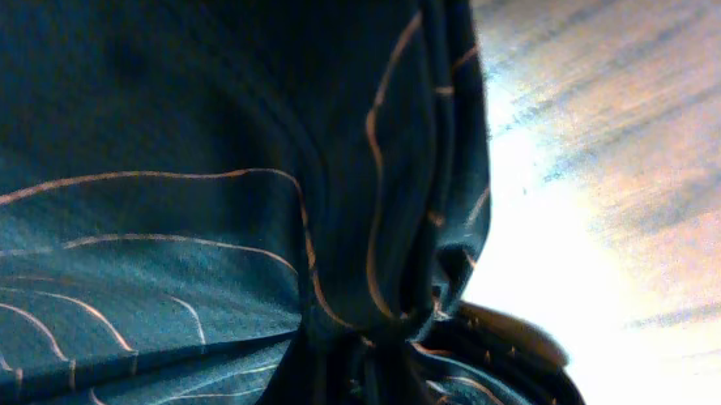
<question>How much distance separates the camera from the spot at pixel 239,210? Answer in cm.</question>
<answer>Around 7.1 centimeters.</answer>
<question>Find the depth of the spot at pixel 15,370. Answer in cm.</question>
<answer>Around 9.8 centimeters.</answer>
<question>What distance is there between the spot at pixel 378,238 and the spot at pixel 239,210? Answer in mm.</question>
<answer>Around 25 millimeters.</answer>
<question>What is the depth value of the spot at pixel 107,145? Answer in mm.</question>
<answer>Around 61 millimeters.</answer>
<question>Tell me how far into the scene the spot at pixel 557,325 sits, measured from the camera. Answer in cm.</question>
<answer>Around 10.4 centimeters.</answer>
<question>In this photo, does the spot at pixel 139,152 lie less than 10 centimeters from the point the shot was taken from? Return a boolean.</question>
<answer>True</answer>
